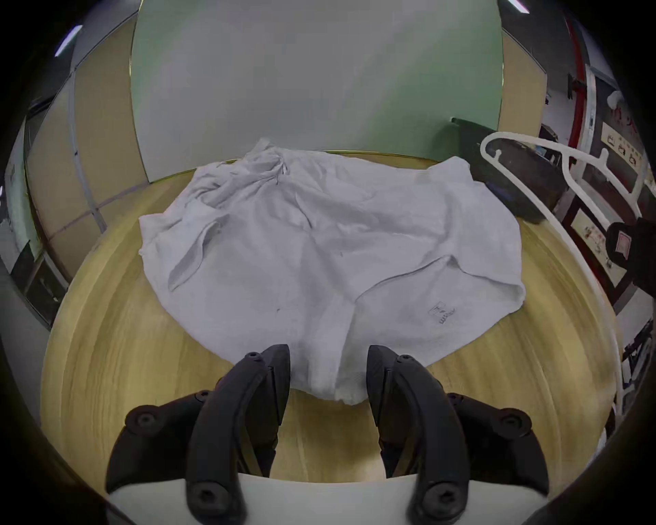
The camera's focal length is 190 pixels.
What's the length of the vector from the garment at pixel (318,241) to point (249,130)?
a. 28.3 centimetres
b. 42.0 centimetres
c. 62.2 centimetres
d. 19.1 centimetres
b. 42.0 centimetres
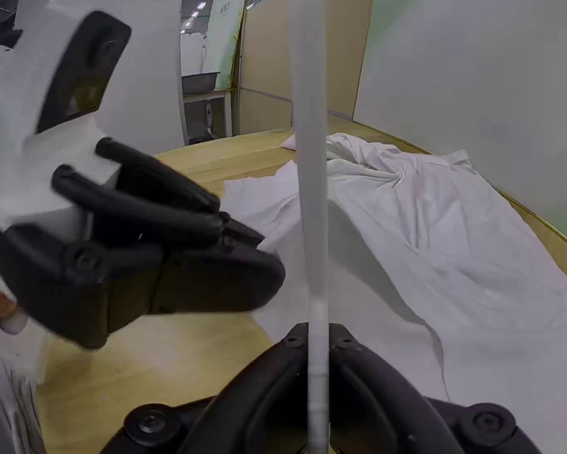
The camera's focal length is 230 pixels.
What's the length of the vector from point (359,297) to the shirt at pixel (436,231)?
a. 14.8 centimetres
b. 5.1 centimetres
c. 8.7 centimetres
a. 14.8 centimetres
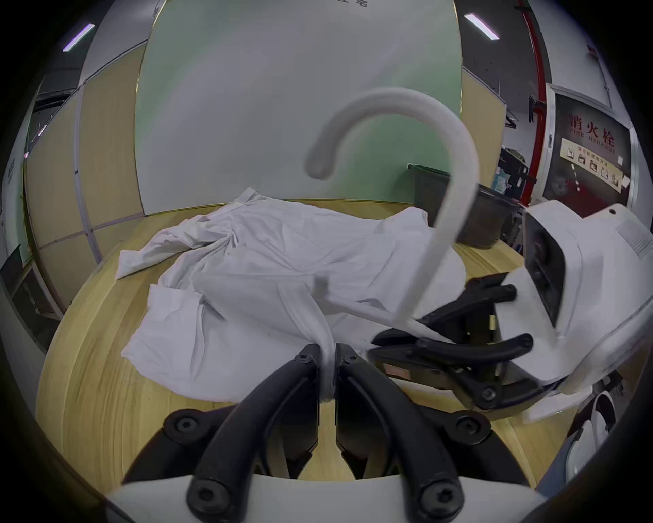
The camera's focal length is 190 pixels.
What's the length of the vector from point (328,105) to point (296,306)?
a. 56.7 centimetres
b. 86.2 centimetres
a. 56.7 centimetres
